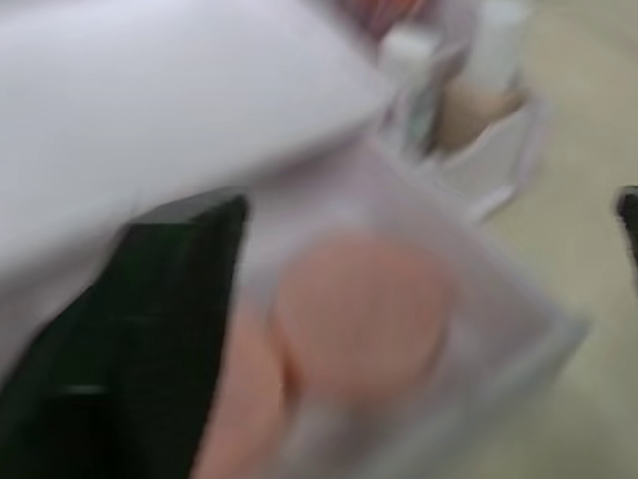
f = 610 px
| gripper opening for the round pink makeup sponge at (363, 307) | 53 mm. |
